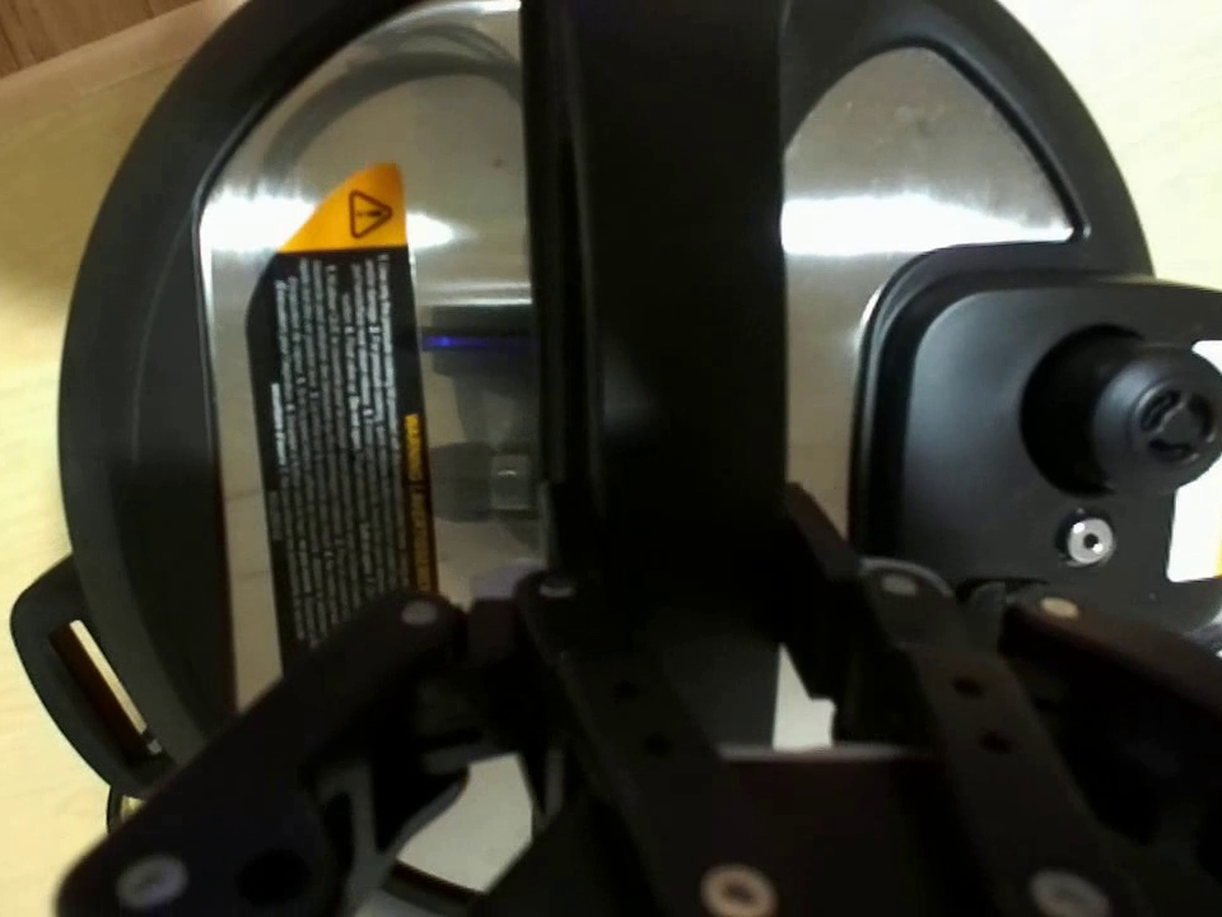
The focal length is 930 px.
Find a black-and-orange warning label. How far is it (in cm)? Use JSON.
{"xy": [341, 446], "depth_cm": 18.6}
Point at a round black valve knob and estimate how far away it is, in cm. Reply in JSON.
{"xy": [1162, 422], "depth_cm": 16.8}
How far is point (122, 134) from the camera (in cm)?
45.4
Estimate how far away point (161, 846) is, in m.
0.08
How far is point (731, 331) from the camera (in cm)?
14.2
